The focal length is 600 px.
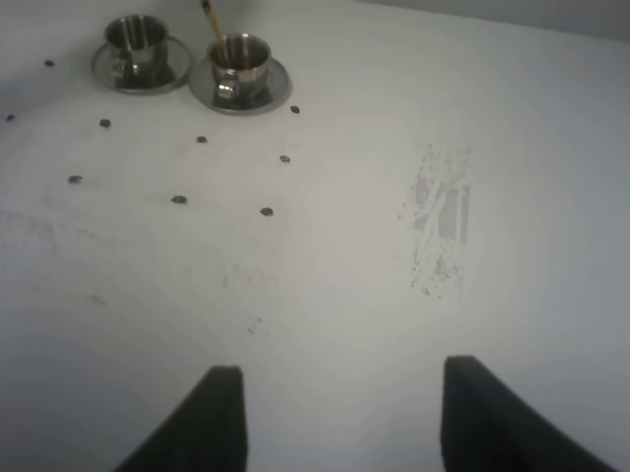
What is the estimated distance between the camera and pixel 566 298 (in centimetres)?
45.9

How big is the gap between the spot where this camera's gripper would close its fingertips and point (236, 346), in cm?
30.1

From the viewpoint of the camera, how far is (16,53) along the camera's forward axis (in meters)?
0.599

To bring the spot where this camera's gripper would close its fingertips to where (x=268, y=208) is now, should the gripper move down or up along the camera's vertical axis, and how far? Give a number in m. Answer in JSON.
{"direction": "up", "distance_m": 0.053}

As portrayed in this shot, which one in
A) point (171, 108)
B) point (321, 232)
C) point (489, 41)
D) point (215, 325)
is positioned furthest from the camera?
point (489, 41)

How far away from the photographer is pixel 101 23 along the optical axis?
642 mm

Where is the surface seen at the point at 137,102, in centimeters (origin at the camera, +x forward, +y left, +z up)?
(56.6, 16.9, 12.6)

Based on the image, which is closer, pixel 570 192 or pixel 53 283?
pixel 53 283

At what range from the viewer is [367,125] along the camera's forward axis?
1.869ft

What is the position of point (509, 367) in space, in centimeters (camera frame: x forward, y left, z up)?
(41.8, -13.3, -9.0)

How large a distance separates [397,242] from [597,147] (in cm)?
23.7

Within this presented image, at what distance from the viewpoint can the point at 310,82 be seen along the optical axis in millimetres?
606

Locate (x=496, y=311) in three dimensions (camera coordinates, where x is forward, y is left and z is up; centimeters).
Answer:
(44.6, -13.3, -5.5)

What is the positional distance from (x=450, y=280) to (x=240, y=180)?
0.635ft

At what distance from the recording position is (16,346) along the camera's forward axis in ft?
1.314

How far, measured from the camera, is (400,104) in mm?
593

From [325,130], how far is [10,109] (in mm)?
285

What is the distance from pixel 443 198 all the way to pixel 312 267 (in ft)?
0.453

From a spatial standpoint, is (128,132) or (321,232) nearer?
(321,232)

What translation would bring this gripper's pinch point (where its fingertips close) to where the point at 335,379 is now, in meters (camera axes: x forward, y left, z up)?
(0.283, -0.010, -0.066)

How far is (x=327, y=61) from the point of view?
0.630m

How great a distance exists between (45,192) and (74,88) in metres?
0.135

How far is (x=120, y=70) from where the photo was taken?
57.5cm

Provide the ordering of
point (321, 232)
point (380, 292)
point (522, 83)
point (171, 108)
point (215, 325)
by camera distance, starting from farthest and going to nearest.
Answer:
point (522, 83) > point (171, 108) > point (321, 232) > point (380, 292) > point (215, 325)

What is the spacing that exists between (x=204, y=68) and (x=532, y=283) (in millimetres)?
367

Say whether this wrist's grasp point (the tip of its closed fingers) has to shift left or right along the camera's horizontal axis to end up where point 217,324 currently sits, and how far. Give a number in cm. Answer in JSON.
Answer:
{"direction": "left", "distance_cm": 7.3}

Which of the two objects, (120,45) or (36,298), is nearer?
(36,298)
